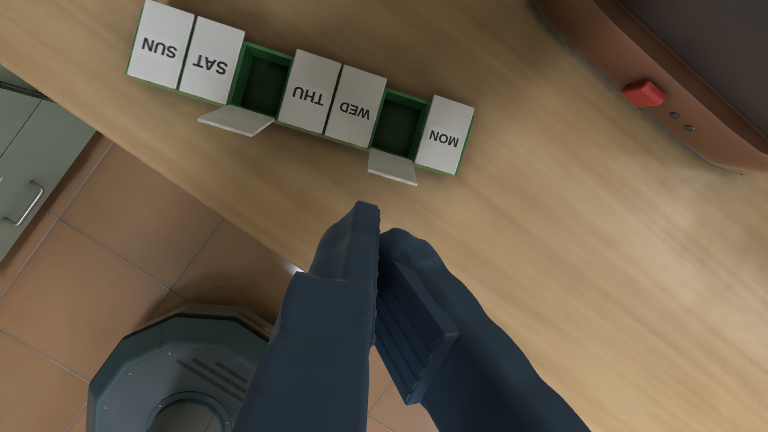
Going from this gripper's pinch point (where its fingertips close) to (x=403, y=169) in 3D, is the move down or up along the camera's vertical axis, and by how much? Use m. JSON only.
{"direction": "up", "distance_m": 0.037}

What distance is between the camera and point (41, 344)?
1073 mm

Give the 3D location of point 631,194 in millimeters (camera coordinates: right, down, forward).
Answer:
(187, -16, 295)

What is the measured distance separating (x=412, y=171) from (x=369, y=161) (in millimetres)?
27

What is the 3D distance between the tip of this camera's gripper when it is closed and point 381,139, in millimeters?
135

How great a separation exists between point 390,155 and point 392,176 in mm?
40

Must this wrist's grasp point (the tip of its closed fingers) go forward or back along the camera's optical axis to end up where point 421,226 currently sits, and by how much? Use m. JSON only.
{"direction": "forward", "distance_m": 0.129}

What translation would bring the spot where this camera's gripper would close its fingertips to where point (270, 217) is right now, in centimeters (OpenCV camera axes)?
(-7.2, -0.9, 11.7)

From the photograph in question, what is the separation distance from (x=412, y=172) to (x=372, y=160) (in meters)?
0.024

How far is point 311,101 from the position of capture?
240 millimetres

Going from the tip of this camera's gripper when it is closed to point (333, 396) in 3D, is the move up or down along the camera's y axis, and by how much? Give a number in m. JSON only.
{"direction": "down", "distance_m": 0.020}

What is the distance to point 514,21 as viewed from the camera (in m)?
0.274

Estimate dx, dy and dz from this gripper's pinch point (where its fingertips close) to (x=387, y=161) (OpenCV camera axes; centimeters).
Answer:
(0.8, -4.3, 8.0)

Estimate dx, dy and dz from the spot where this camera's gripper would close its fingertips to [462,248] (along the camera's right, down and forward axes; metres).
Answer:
(0.063, 0.013, 0.134)

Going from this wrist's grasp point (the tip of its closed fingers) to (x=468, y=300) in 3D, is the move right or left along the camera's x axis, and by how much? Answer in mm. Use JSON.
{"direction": "right", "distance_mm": 29}

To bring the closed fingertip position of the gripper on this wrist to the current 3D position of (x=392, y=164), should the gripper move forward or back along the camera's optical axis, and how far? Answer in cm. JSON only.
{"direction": "forward", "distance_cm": 7.7}

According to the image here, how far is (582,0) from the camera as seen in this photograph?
23.5 cm

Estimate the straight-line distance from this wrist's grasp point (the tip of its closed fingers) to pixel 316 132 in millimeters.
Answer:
118

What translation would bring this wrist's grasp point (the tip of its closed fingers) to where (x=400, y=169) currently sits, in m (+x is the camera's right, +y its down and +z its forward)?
(0.015, -0.037, 0.073)

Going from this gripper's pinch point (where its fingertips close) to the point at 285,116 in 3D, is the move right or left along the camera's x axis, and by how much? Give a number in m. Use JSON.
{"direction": "left", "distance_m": 0.055}
